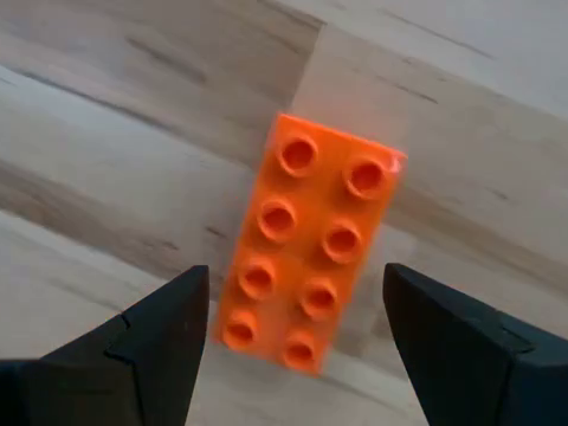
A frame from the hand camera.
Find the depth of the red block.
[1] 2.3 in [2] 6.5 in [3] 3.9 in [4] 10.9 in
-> [3]
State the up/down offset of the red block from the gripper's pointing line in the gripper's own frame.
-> up 0.6 in
